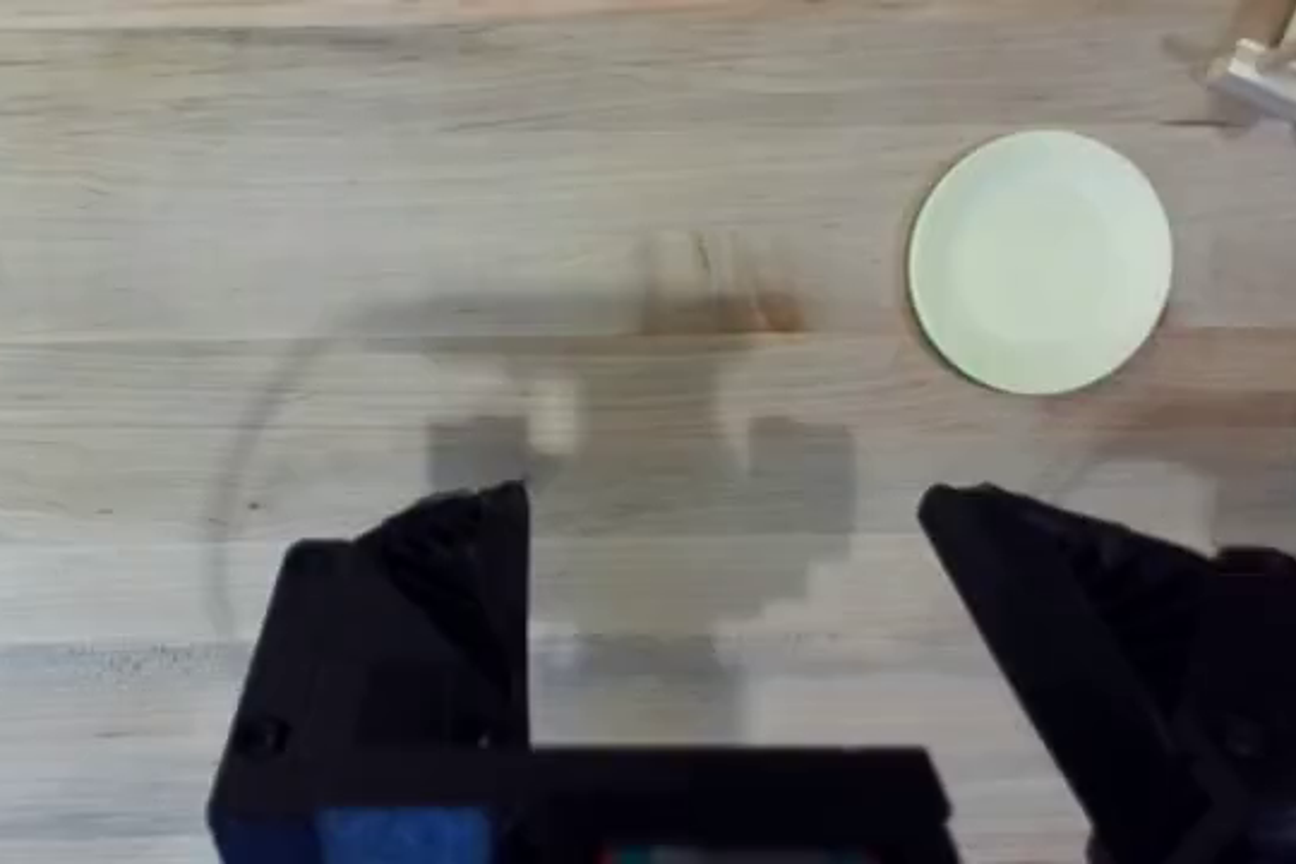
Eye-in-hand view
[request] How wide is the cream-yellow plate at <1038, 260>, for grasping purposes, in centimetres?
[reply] About 11.8 centimetres
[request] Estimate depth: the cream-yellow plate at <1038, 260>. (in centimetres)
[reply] About 38.7 centimetres
